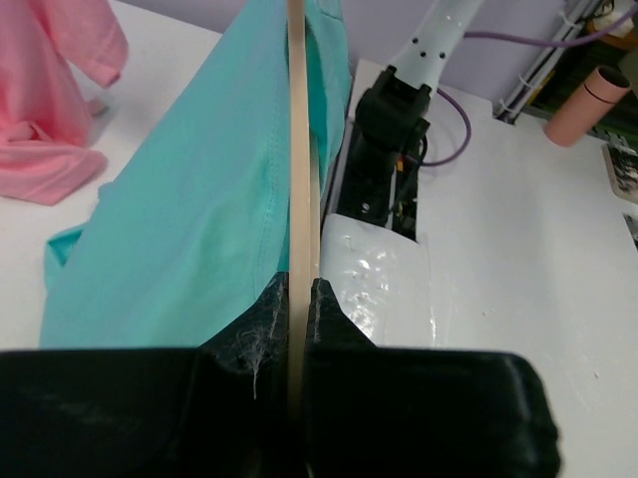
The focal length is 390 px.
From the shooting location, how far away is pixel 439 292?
49.4cm

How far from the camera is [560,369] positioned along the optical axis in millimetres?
472

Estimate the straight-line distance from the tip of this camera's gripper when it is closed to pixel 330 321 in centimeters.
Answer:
5.3

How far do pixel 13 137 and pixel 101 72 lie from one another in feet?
0.419

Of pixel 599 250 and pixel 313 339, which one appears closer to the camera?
pixel 313 339

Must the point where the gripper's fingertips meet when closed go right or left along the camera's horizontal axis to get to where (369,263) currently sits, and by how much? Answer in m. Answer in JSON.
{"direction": "right", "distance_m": 0.068}

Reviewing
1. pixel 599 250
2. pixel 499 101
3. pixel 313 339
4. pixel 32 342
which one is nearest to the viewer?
pixel 313 339

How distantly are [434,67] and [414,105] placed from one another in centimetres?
4.6

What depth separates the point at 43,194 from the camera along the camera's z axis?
427mm

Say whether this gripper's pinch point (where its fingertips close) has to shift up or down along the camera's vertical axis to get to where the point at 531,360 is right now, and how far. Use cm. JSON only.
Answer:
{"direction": "down", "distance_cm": 12.7}

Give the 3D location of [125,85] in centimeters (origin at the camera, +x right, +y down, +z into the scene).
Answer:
(-28.5, -23.2, 56.9)

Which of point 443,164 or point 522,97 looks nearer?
point 443,164

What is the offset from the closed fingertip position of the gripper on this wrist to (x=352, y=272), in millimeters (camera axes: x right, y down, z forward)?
(46, 19, 323)

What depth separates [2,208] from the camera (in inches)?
16.52

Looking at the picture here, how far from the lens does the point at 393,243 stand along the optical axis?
514 millimetres

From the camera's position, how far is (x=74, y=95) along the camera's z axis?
43.5cm

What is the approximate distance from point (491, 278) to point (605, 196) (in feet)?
1.127

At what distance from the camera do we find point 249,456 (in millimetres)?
65

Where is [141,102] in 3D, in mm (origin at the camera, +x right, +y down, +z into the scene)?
(-256, -202, 558)

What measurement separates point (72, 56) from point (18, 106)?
0.094 meters

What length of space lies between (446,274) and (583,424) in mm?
224

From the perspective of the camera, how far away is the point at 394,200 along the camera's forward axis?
1.840 feet

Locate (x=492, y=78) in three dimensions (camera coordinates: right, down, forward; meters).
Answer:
(0.327, -0.310, 0.730)

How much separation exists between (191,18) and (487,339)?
29.08 inches

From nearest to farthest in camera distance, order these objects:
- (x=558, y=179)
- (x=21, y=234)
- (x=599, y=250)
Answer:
(x=21, y=234) → (x=599, y=250) → (x=558, y=179)

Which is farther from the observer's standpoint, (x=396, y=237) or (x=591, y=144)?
(x=591, y=144)

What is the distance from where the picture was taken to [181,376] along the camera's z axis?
0.117ft
